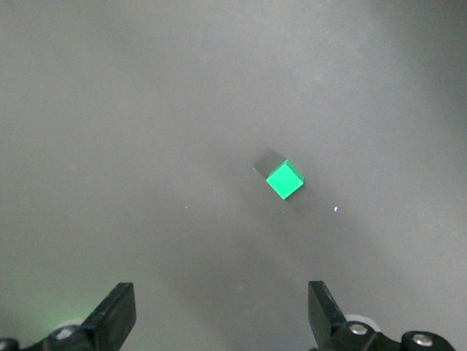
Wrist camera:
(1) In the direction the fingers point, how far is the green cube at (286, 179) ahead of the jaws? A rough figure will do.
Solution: 0.23 m
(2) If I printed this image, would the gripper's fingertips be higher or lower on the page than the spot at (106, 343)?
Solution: Higher
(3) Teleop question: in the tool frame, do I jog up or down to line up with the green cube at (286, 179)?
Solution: Up
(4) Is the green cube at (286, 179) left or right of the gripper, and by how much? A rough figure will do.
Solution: Right 0.07 m
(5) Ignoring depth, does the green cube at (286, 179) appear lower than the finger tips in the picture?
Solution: No
